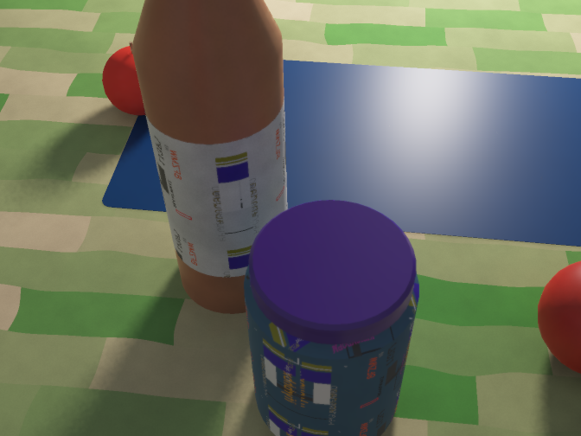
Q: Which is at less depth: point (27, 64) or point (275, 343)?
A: point (275, 343)
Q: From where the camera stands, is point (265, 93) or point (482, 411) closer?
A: point (265, 93)
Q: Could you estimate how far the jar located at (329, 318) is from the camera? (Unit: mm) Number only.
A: 307
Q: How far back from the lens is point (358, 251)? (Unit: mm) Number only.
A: 333
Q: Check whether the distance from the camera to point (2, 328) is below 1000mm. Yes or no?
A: yes
